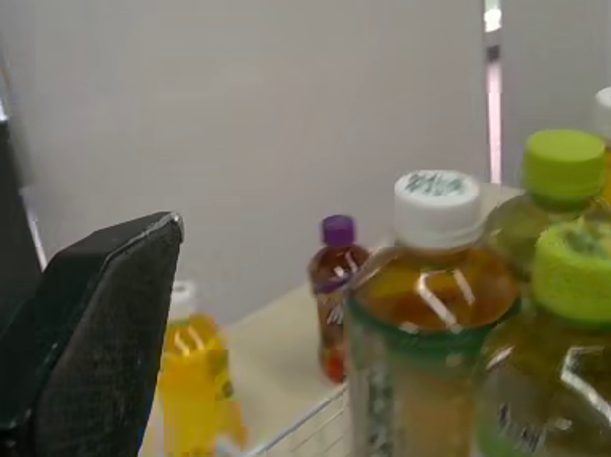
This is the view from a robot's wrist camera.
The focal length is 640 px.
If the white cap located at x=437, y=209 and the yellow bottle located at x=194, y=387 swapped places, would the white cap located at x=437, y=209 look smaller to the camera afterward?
yes

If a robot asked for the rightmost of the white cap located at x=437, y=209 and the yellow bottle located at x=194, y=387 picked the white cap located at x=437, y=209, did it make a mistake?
no

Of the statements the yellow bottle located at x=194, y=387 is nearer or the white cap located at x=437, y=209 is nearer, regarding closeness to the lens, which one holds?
the white cap is nearer

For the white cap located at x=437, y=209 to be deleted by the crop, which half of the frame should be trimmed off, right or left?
right

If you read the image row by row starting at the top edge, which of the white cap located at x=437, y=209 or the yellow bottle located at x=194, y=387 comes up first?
the white cap

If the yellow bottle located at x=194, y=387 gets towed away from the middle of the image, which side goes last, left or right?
right

